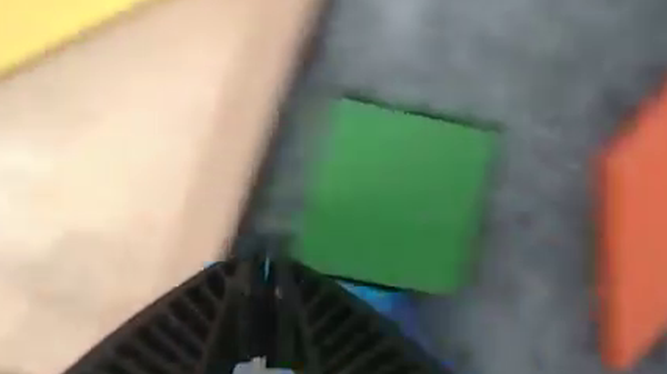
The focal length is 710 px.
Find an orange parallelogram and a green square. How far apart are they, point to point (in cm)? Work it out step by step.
Orange parallelogram: at (664, 210), depth: about 15.0 cm
Green square: at (398, 196), depth: about 14.4 cm
Difference across the image: about 5.7 cm
Depth difference = 15.0 - 14.4 = 0.6 cm
Straight-line distance = sqrt(difference across the image^2 + depth difference^2) = sqrt(5.7^2 + 0.6^2) = 5.7 cm
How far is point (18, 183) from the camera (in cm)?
14.1
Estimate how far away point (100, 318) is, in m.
0.15
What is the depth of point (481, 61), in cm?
15.1
